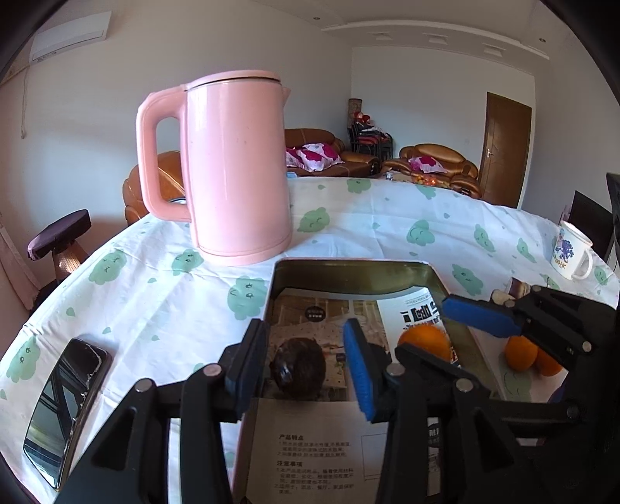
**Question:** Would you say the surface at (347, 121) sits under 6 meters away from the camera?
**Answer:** yes

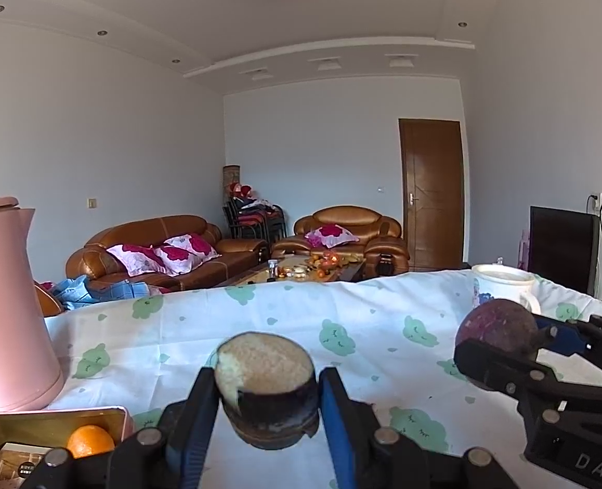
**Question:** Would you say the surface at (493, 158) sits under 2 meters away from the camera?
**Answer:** no

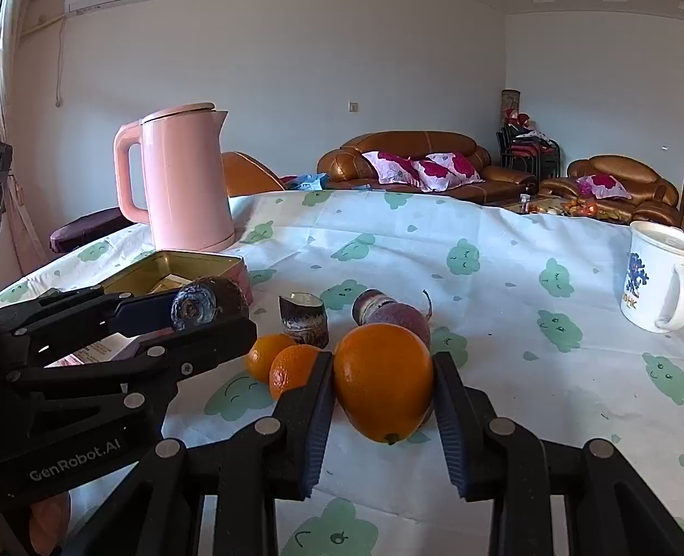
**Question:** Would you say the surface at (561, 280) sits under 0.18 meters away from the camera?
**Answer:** no

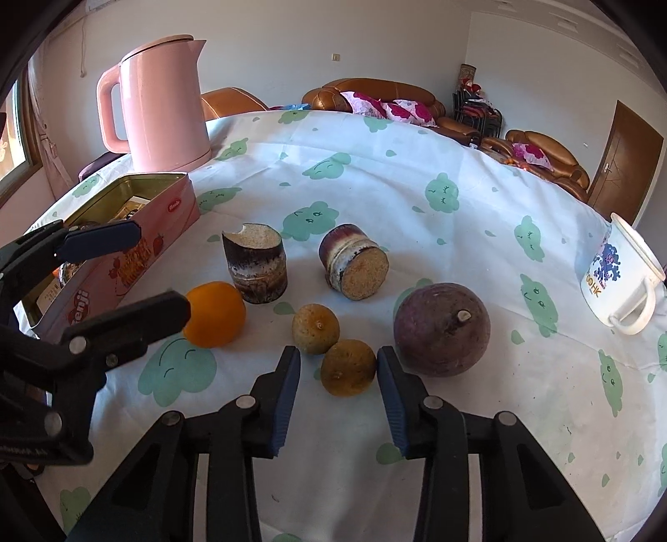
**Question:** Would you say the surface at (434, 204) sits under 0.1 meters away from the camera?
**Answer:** no

